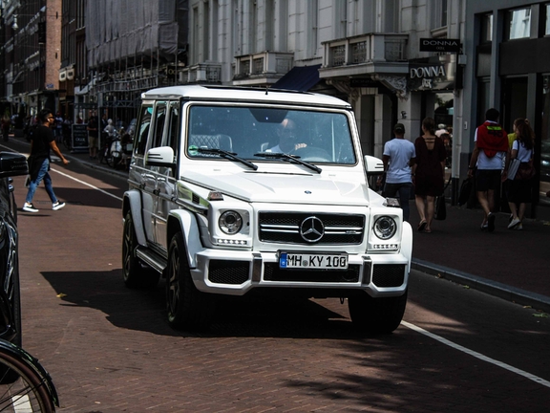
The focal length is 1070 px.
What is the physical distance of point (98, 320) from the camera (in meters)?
8.84

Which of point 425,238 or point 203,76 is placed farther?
point 203,76

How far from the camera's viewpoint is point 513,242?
52.3 ft

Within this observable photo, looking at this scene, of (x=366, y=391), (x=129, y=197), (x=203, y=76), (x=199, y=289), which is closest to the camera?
(x=366, y=391)

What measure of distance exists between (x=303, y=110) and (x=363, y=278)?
206 cm

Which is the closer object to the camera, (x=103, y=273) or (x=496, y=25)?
(x=103, y=273)

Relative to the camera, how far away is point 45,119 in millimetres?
20442

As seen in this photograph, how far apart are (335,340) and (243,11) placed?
32916 millimetres

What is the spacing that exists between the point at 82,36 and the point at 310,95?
71612 millimetres

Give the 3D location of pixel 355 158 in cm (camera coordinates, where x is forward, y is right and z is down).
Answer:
(942, 71, -43)

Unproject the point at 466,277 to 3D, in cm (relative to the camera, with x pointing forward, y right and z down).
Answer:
(1205, 216, 80)

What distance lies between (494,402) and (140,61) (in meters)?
50.5

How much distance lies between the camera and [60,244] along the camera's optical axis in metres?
15.0

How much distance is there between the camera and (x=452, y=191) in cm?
2359

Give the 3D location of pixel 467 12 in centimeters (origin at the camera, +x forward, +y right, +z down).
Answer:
(2305, 416, -418)

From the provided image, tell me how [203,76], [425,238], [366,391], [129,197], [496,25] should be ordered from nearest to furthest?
[366,391] → [129,197] → [425,238] → [496,25] → [203,76]

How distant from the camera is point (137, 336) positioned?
26.9 feet

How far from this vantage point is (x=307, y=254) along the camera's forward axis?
7928 millimetres

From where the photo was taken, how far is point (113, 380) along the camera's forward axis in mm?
6696

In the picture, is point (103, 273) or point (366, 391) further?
point (103, 273)

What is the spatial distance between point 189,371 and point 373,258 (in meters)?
1.86

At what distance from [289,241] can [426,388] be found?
5.82ft

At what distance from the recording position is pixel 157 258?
9384 millimetres
